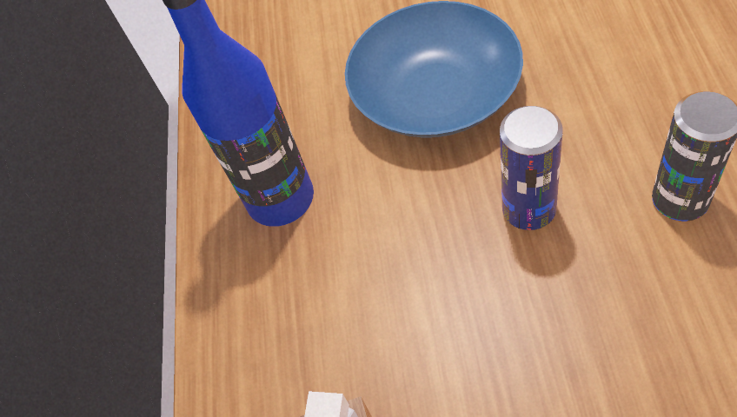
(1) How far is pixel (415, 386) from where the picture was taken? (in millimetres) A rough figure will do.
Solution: 675
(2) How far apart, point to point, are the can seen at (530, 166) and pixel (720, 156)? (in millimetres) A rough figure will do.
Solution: 157
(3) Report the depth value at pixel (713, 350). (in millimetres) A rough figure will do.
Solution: 648
